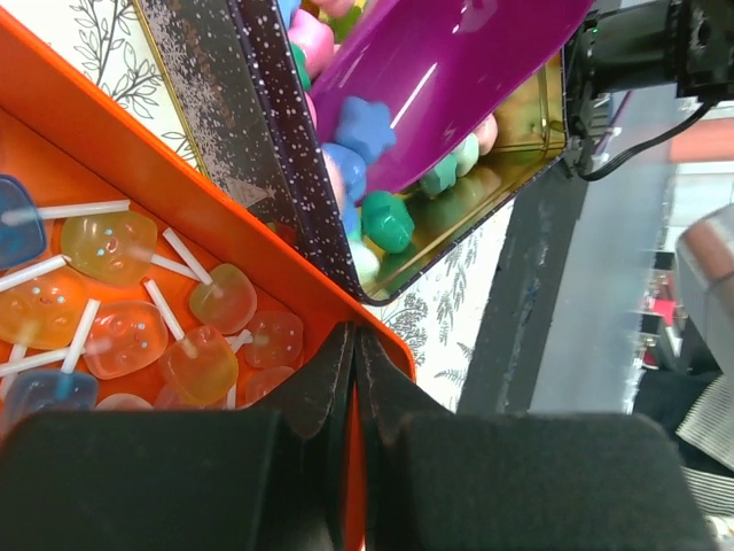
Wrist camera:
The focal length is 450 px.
- Checking: how far is the point at (x=726, y=138) from the point at (x=250, y=103) (cm)? Roughly is fine.
- 81 centimetres.
- dist the point at (x=125, y=235) to the point at (x=579, y=173) (cm)? Roughly is fine.
- 39 centimetres.
- Does the point at (x=436, y=156) lie farther from the camera than the point at (x=125, y=235)? Answer yes or no.
- Yes.
- Please compare the point at (x=250, y=103) and the point at (x=270, y=396) and say which is nearer to the camera.
- The point at (x=270, y=396).
- Tell me how far into the scene the point at (x=49, y=240) sits, measured from the camera. (in cm) Roughly is fine.
- 11 centimetres.
- Along the viewing direction, how far away is the point at (x=726, y=138) (cm)? Roughly is fine.
- 66 centimetres.
- Give the depth of the point at (x=579, y=173) relative to the camera. (in cm) Roughly is fine.
- 40 centimetres.
- The point at (x=49, y=240) to the point at (x=436, y=156), how far (cm)? Roughly is fine.
- 13 centimetres.
